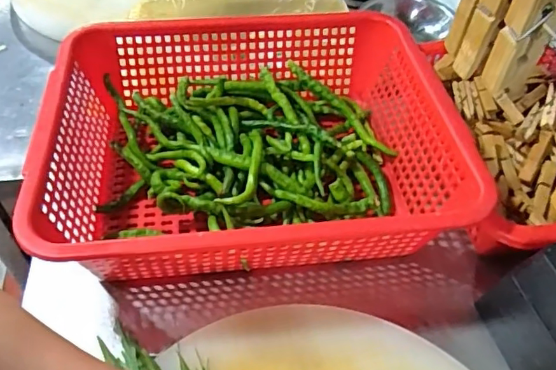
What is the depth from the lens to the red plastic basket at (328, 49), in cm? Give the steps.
Edge pixels: (13, 212), (495, 188)
True size across the view ≈ 49.8 cm
Apparent size = √((495 - 13)² + (212 - 188)²) = 483 px
Focal length ≈ 500 px
Depth = focal length × true size / apparent size = 500 × 49.8 / 483 = 51.6 cm
